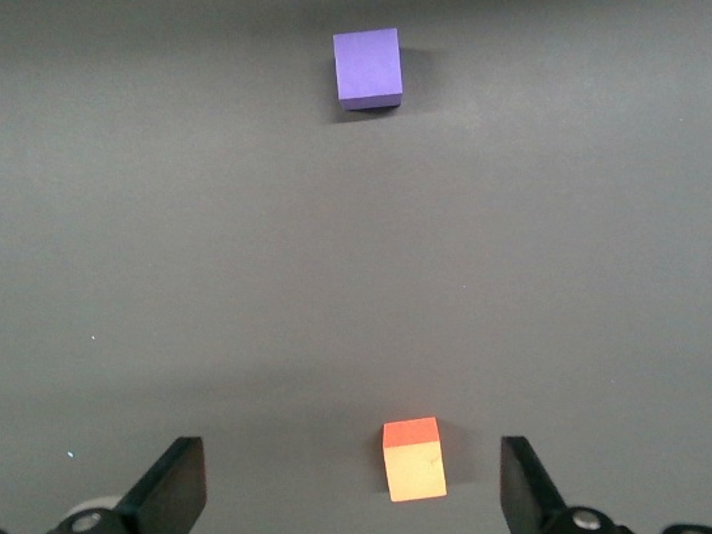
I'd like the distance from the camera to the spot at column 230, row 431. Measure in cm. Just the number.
60.2
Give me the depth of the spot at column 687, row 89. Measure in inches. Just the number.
20.5
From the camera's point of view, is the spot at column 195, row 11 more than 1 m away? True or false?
False
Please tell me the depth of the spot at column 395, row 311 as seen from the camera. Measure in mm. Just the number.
571
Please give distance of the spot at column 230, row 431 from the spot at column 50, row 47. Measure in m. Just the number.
0.469
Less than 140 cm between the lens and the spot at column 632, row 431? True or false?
True
